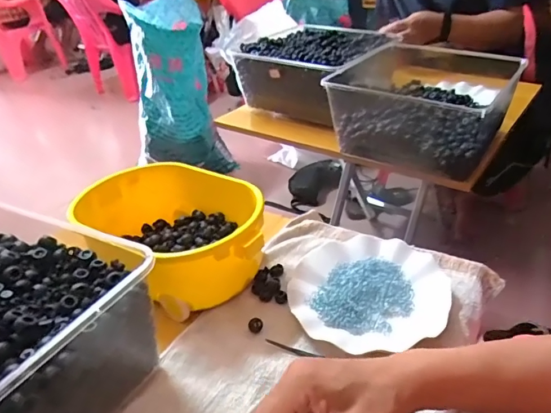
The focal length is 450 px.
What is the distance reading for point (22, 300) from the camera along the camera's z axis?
0.411 metres

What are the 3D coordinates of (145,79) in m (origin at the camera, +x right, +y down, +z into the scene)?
(-0.469, -0.466, 1.738)

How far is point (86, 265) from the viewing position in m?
0.442

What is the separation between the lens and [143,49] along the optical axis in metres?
1.618

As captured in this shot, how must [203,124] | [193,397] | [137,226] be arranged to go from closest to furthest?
[193,397] < [137,226] < [203,124]

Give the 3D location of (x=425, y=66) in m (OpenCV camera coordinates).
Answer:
(0.433, -0.405, 1.262)

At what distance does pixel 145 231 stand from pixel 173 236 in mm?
71

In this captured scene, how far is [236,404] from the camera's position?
0.432m

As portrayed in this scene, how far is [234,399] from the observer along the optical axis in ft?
1.436

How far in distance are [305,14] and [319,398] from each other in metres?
1.845

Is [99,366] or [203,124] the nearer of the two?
[99,366]

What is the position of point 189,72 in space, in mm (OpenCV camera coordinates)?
(-301, -481, 1683)

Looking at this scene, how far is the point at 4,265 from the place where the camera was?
1.426ft

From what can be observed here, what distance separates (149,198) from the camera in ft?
2.184

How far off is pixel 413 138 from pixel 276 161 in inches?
53.13

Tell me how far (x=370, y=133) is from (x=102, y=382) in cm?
57.8

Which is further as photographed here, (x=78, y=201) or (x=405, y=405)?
(x=78, y=201)

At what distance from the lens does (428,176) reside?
77.8 cm

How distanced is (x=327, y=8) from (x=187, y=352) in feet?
5.661

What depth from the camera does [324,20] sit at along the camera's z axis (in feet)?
6.396

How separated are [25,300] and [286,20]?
1.546 m

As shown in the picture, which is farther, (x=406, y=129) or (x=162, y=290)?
(x=406, y=129)

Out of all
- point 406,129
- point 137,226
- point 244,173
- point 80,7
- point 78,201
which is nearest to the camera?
point 78,201
